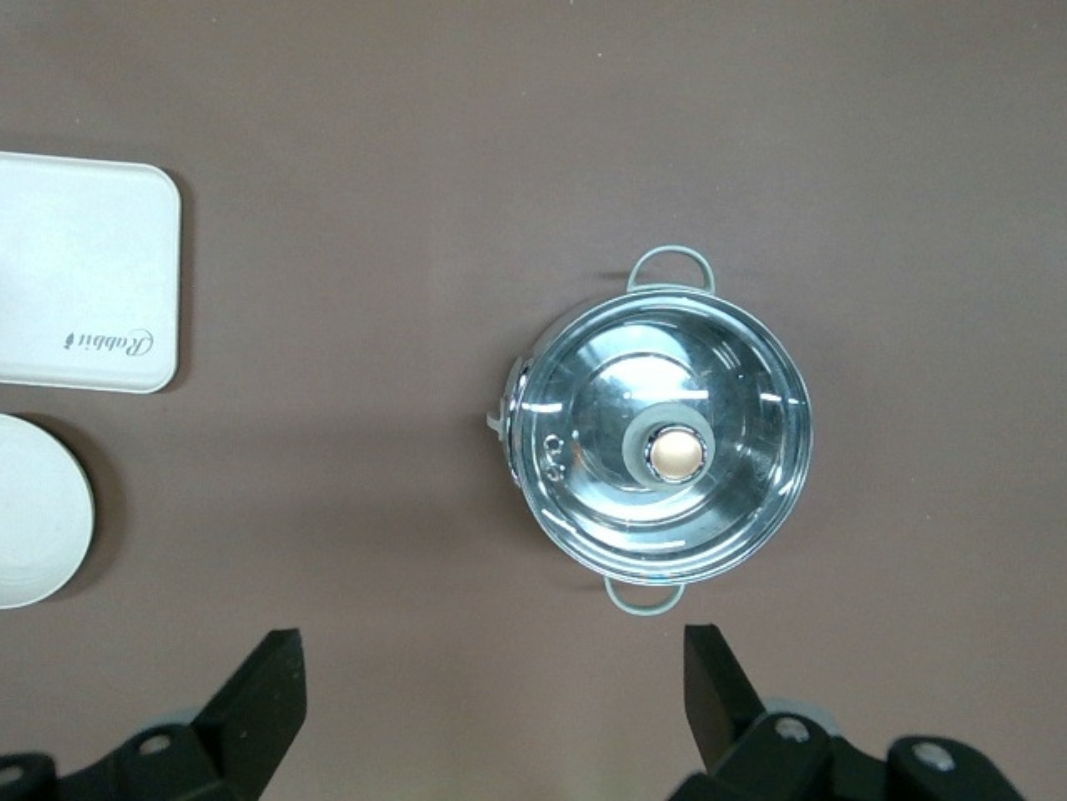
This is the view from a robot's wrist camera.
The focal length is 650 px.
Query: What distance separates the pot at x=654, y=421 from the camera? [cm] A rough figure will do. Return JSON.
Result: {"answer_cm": 48}
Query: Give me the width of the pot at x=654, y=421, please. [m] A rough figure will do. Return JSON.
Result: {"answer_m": 0.24}
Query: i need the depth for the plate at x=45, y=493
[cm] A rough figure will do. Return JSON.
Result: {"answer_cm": 64}
